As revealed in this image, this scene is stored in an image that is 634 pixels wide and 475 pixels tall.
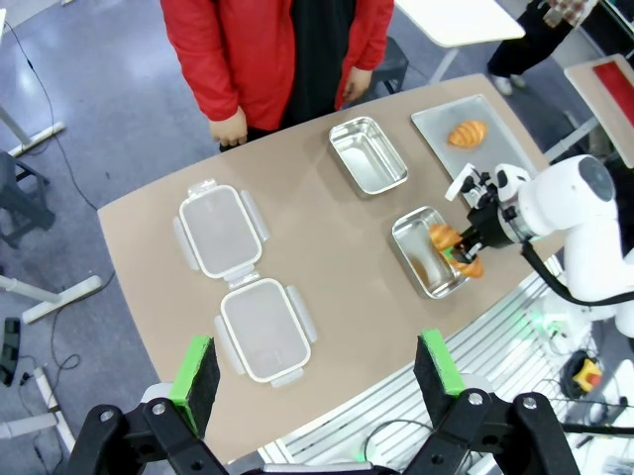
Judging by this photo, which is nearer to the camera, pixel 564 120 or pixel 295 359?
pixel 295 359

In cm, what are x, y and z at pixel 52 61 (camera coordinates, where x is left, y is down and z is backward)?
(183.5, -125.6, -177.0)

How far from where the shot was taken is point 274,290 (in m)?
0.71

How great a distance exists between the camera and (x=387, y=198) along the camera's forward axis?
2.661 feet

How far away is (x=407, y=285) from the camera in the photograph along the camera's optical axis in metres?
0.76

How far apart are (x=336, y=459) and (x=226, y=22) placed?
95.8 centimetres

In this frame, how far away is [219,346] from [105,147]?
1558 mm

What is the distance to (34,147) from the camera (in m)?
1.59

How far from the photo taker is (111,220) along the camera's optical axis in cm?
69.5

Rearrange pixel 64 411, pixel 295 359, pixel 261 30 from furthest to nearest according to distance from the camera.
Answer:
pixel 64 411 → pixel 295 359 → pixel 261 30

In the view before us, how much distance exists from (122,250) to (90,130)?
1474mm

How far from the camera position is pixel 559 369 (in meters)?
0.89

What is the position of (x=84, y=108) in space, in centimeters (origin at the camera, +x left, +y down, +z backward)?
(137.1, -79.6, -171.0)

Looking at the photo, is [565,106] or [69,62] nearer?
[69,62]

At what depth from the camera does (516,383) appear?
0.87 m

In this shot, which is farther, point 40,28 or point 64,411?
point 40,28

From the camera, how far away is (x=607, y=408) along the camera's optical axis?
2.854ft

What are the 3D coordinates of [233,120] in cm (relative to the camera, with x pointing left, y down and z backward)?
(18.1, -26.6, -73.6)

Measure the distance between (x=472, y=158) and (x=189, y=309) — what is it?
79.0cm

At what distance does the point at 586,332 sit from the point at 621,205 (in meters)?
1.11

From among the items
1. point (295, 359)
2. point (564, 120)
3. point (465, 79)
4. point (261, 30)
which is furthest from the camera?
point (564, 120)

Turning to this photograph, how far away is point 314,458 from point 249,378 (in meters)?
0.29

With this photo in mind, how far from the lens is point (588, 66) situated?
143.6cm
